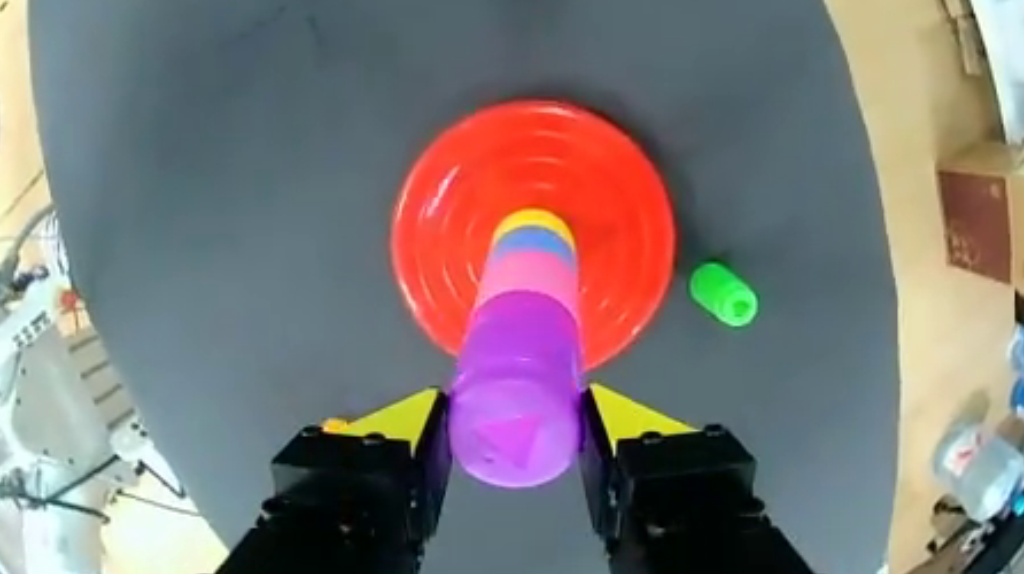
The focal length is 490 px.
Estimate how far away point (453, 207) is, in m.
0.27
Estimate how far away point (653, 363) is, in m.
0.31
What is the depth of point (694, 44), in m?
0.27
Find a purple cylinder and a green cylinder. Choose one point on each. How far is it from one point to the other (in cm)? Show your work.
Purple cylinder: at (520, 370), depth ≈ 10.6 cm
Green cylinder: at (719, 290), depth ≈ 26.6 cm
Difference in the image plane ≈ 11.2 cm
Depth difference = 26.6 - 10.6 = 16.0 cm
Total distance = sqrt(difference in the image plane^2 + depth difference^2) = sqrt(11.2^2 + 16.0^2) = 19.5 cm
